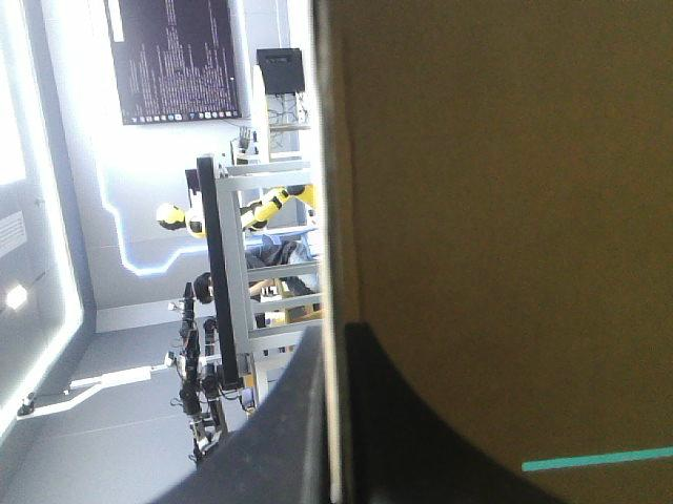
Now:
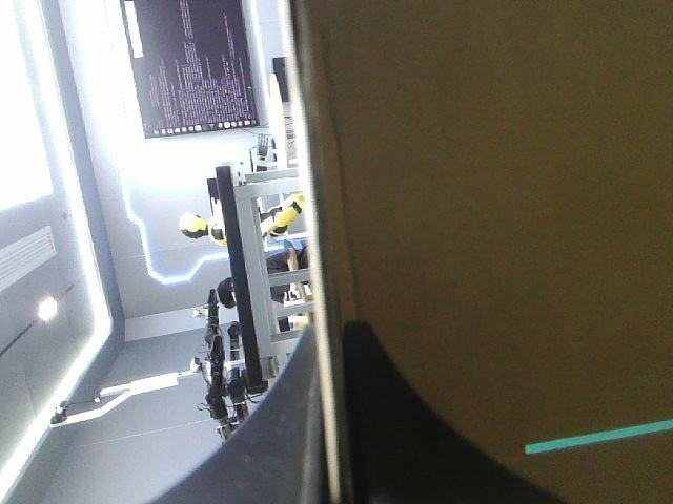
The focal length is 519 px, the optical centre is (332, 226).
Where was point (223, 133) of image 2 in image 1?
[203, 124]
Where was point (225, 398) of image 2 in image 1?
[199, 394]
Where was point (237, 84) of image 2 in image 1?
[219, 74]
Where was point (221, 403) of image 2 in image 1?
[195, 399]
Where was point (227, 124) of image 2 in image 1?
[208, 114]
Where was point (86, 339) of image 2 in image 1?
[56, 329]
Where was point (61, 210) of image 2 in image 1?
[34, 196]
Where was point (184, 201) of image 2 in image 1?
[161, 191]
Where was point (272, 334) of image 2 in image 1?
[250, 330]
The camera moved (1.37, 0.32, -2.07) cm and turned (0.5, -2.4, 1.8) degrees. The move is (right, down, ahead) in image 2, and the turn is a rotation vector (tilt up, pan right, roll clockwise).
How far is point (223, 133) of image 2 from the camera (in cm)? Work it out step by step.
Same point in image 1: (203, 124)
Lens distortion: small
Without the rotation = (203, 124) rotated by (-0.5, 2.4, -1.8) degrees = (223, 133)
Shift in x = 223 − 223 = 0 px, too small to triangulate
Depth by eye ≈ 464.8 cm
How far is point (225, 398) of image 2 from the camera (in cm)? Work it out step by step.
Same point in image 1: (199, 394)
Lens distortion: small
Without the rotation = (199, 394) rotated by (-0.5, 2.4, -1.8) degrees = (227, 401)
Shift in y = 401 − 398 = 3 px, too small to triangulate
Depth by eye ≈ 188.0 cm
